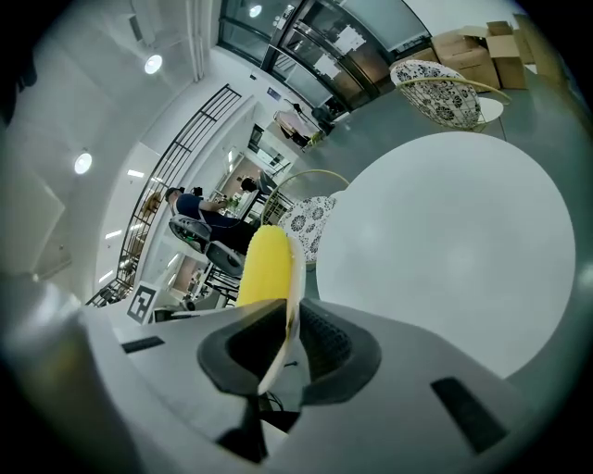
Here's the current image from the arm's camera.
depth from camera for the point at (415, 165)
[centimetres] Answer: 23.7
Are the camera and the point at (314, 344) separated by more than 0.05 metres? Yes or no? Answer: Yes.
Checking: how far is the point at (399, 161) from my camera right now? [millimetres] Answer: 277
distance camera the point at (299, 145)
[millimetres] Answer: 4044
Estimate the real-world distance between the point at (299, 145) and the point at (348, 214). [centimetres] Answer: 462.8
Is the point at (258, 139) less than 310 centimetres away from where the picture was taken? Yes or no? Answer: No.
